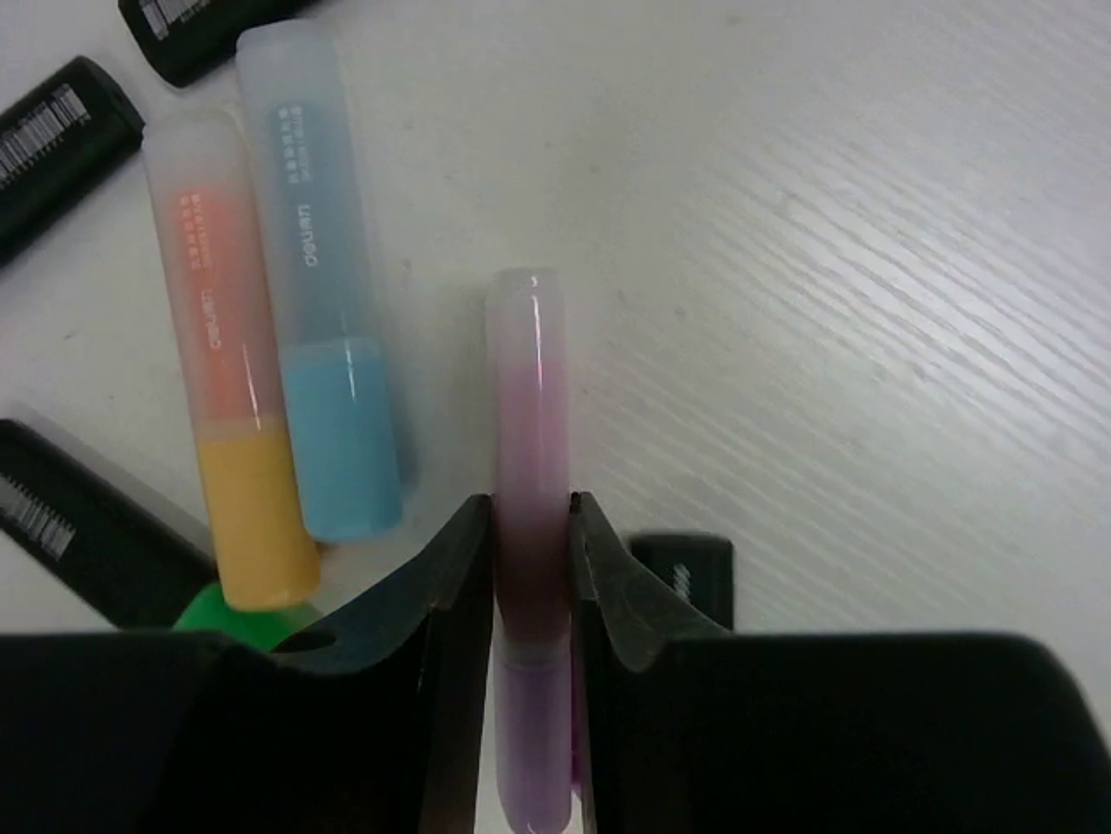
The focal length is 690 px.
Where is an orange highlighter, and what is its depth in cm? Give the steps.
Position in the image: (195, 155)
Edges: (187, 114), (276, 608)
Span in pixels = √((276 − 187)² + (608 − 114)²) = 502 px
Actual span ≈ 11.6 cm
Distance = focal length × actual span / span in pixels = 690 × 11.6 / 502 = 15.9 cm
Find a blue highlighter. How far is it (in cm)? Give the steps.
Position in the image: (306, 186)
Edges: (270, 287), (368, 273)
Span in pixels = √((368 − 270)² + (287 − 273)²) = 99 px
Actual span ≈ 2.2 cm
Distance = focal length × actual span / span in pixels = 690 × 2.2 / 99 = 15.3 cm
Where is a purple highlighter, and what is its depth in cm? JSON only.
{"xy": [526, 337], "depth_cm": 13.7}
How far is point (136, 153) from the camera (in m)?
0.167
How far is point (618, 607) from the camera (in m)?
0.086
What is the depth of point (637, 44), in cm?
15.2
